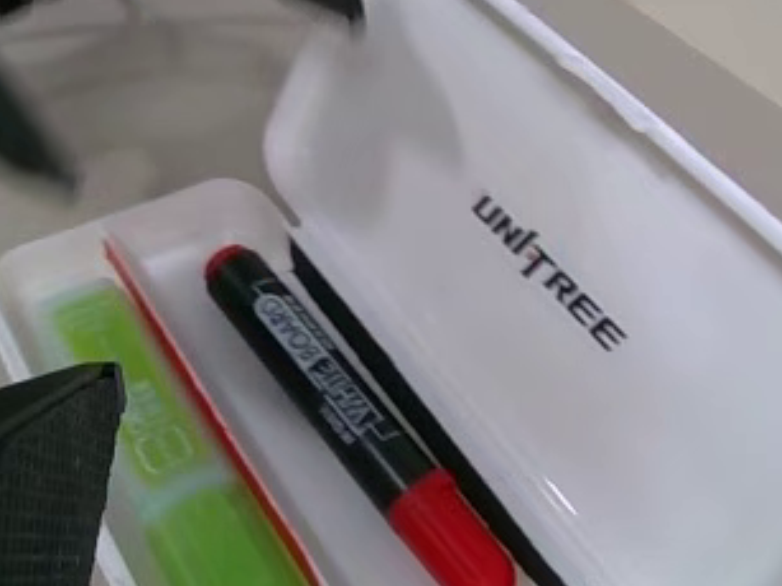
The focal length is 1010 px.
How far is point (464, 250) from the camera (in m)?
0.265
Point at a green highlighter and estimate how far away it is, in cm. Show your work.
Pixel: (222, 554)
Opposite edges: (125, 485), (210, 433)
Size in the image = √((210 - 125)² + (485 - 433)²) = 100 px
Physical size ≈ 2.3 cm
Depth = focal length · physical size / size in the image = 1010 · 2.3 / 100 = 23.2 cm
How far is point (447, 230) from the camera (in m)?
0.269
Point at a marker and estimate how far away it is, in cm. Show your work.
Pixel: (408, 487)
Opposite edges: (334, 450), (386, 409)
Size in the image = √((386 - 334)² + (450 - 409)²) = 66 px
Physical size ≈ 1.6 cm
Depth = focal length · physical size / size in the image = 1010 · 1.6 / 66 = 24.5 cm
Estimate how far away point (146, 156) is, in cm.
34.4
